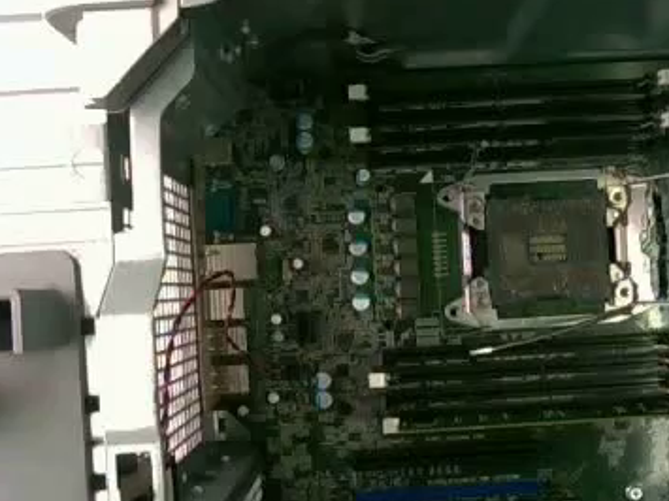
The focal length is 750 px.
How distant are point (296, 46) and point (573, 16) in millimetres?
115

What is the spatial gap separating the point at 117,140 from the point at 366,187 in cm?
15.2

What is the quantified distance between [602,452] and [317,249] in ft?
0.56

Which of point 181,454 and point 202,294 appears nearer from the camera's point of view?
point 181,454

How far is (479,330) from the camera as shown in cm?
35.7

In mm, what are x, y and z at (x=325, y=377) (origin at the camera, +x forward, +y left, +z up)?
(352, 4, -60)

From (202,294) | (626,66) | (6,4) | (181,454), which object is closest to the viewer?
(181,454)

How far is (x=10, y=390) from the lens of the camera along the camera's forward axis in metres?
0.38

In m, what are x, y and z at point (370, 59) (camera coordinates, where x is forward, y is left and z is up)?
(0.350, -0.017, 0.089)

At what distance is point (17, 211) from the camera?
39.2cm

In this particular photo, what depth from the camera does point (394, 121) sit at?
361 millimetres

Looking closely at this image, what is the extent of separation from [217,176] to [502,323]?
15.4 cm

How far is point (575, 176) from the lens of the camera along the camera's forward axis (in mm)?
358

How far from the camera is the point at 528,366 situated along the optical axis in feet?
1.16

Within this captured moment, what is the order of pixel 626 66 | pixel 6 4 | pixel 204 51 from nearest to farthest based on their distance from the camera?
pixel 204 51 → pixel 626 66 → pixel 6 4

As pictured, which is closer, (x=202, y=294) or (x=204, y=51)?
(x=204, y=51)

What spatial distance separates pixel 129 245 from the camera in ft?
0.76

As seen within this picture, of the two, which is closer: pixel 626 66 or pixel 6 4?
pixel 626 66

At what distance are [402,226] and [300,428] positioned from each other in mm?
108

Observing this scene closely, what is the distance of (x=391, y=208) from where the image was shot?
0.36 meters

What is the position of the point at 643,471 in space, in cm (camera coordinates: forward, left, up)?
(35.1, -15.0, -10.8)

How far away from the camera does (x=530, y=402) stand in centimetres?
35.3

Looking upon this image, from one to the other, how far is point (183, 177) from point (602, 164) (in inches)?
7.72
